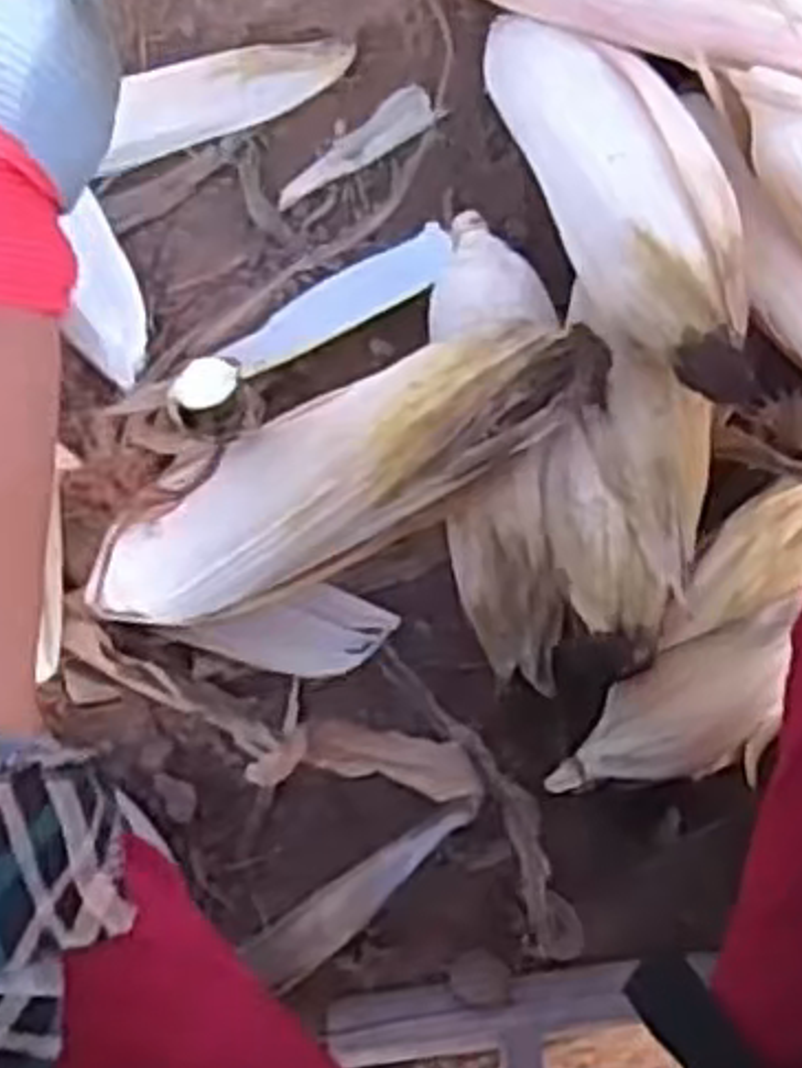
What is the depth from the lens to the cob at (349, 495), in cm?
60.7
